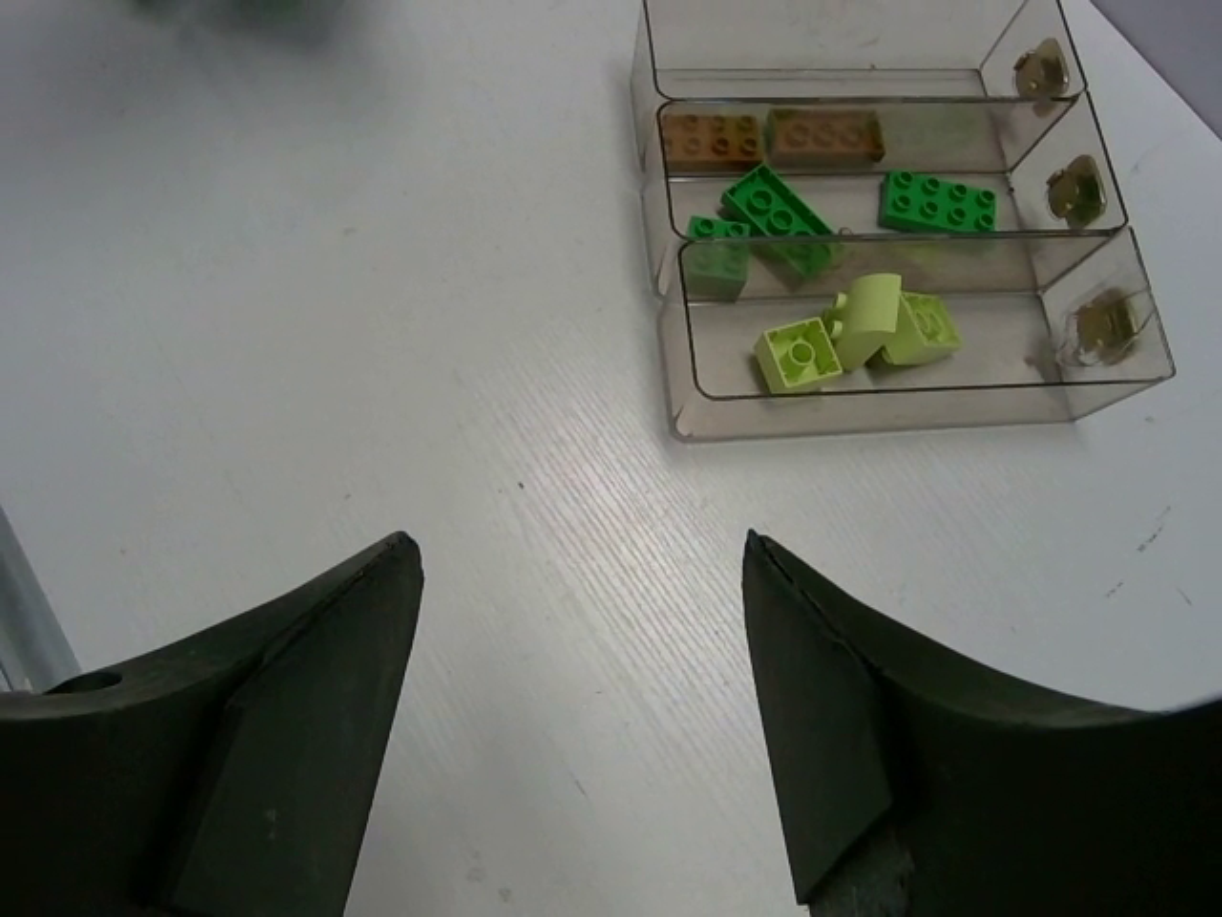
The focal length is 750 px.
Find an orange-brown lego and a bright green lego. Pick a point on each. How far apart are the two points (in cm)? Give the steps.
Orange-brown lego: pixel (701, 144), depth ~ 41.5 cm
Bright green lego: pixel (795, 354), depth ~ 38.5 cm
Gap in the image plane ~ 13.0 cm
Depth gap = 41.5 - 38.5 = 3.0 cm
Total distance = sqrt(gap in the image plane**2 + depth gap**2) = sqrt(13.0**2 + 3.0**2) = 13.3 cm
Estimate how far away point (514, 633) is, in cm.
34.6
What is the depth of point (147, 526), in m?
0.344
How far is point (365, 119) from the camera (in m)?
0.415
